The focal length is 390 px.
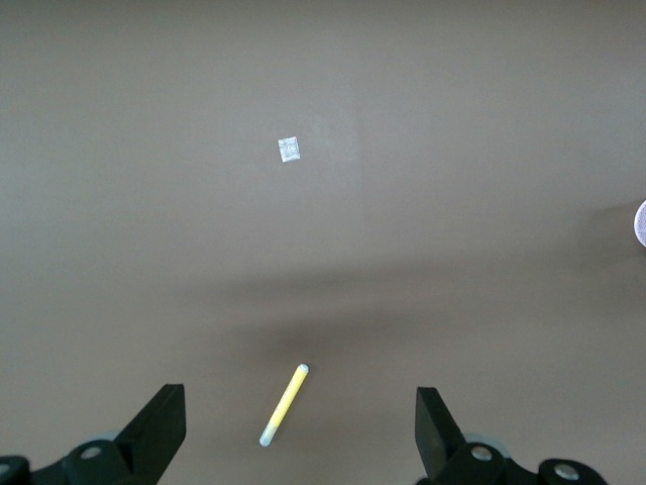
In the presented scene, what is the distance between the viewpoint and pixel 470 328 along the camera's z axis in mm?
547

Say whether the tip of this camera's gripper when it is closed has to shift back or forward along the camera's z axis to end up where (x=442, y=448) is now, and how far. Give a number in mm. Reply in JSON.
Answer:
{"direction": "back", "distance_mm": 50}

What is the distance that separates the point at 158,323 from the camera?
0.544 m

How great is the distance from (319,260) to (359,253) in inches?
2.19

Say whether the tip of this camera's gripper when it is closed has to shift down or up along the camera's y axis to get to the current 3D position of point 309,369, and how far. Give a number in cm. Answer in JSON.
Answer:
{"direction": "down", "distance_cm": 11.1}

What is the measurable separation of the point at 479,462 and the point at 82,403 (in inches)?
24.69

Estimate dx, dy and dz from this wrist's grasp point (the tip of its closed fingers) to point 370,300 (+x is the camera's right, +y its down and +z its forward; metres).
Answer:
(0.072, 0.012, 0.376)

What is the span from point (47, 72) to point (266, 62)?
28.2cm

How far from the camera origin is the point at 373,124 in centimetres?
51.0

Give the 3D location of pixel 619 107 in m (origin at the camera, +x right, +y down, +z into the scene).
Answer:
(0.384, -0.182, 0.507)

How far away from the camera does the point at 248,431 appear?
1.857 feet

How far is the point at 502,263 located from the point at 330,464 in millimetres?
381

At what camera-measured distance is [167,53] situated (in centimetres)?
49.6

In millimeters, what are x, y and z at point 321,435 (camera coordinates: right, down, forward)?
(-7, 275, 567)

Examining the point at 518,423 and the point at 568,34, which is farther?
the point at 518,423

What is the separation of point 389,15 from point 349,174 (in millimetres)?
204

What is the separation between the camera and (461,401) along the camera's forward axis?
1.841ft

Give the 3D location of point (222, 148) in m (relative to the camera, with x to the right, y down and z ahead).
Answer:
(-0.136, -0.130, 0.513)

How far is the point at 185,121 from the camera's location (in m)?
0.508

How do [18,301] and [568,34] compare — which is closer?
[568,34]

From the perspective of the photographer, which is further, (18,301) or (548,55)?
(18,301)

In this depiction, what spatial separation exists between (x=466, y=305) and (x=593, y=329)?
186 mm

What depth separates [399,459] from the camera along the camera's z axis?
1.880 feet

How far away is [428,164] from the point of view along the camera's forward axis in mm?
517

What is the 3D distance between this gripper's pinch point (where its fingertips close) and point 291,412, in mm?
437
